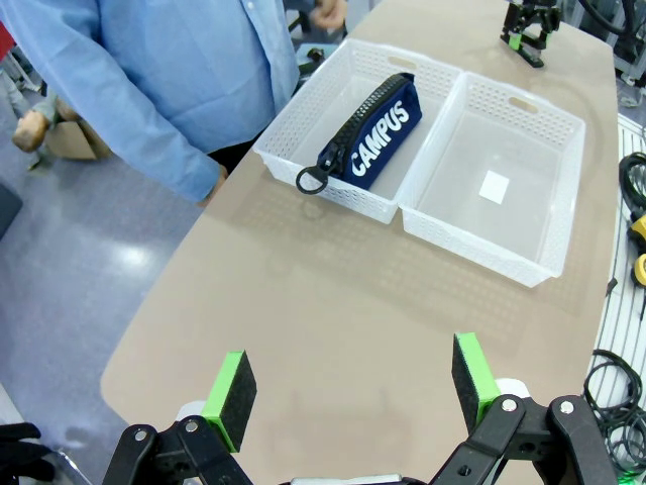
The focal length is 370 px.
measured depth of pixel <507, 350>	407 millimeters
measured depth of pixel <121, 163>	1917 millimeters
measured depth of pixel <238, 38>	516 millimeters
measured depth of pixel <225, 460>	79 millimeters
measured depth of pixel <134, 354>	460 millimeters
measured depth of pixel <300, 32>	2062 millimeters
